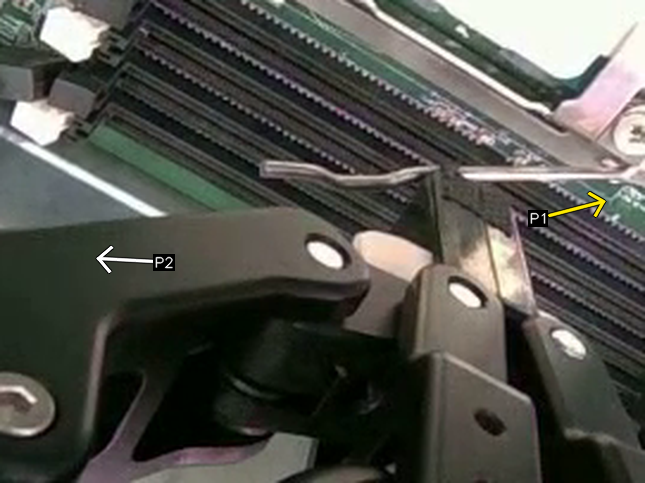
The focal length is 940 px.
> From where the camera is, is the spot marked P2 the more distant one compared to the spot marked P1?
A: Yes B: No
B
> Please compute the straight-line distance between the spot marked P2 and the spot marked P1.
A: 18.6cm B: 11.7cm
B
